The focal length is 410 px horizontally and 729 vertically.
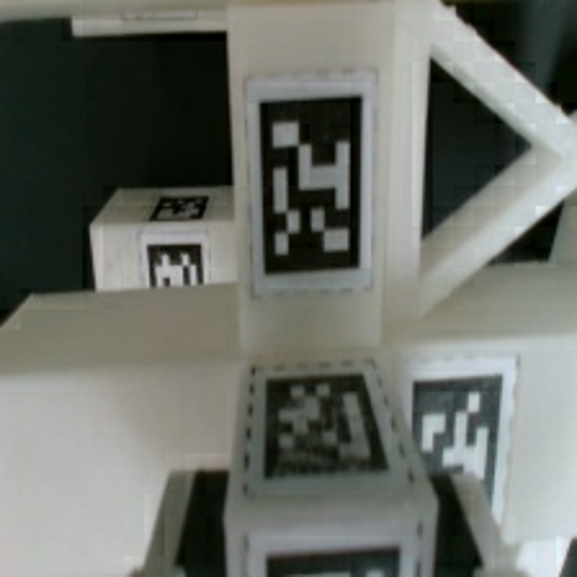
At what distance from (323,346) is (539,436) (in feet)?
0.164

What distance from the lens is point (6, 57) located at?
17.2 cm

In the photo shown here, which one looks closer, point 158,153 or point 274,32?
point 274,32

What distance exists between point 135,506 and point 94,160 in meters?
0.123

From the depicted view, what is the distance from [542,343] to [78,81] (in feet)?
0.582

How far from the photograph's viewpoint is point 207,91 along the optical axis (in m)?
0.175

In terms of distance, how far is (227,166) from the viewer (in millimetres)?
181

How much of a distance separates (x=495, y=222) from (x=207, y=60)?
0.124 metres

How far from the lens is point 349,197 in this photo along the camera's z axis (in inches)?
3.15

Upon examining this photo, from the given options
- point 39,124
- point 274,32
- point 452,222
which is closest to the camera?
point 274,32

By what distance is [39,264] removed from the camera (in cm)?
18.9

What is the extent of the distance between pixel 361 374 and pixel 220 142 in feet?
0.392

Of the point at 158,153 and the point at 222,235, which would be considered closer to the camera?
the point at 222,235

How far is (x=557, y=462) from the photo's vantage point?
3.62 inches

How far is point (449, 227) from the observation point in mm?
95

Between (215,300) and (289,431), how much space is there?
40 mm

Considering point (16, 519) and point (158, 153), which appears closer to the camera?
point (16, 519)

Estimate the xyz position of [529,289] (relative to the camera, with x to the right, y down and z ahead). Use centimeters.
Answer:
(5.7, 0.1, 9.9)

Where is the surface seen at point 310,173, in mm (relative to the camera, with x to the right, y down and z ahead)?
(3, -12, 79)

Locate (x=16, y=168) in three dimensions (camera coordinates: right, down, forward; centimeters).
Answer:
(-12.2, -2.9, 18.1)

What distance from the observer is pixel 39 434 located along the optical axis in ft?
0.281

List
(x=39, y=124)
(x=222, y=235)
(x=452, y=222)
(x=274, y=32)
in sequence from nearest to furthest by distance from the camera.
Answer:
(x=274, y=32) → (x=452, y=222) → (x=222, y=235) → (x=39, y=124)

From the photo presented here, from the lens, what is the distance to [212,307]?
0.097 metres
